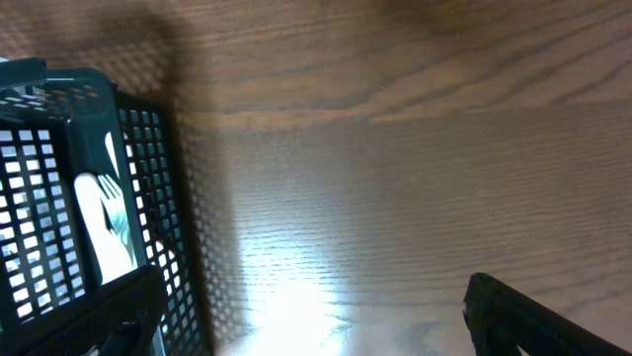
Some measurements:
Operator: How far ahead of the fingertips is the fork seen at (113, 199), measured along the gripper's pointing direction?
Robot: roughly 18.2 cm
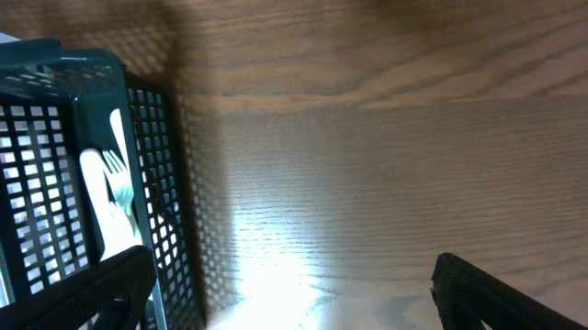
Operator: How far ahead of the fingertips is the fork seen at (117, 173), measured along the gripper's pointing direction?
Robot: roughly 18.4 cm
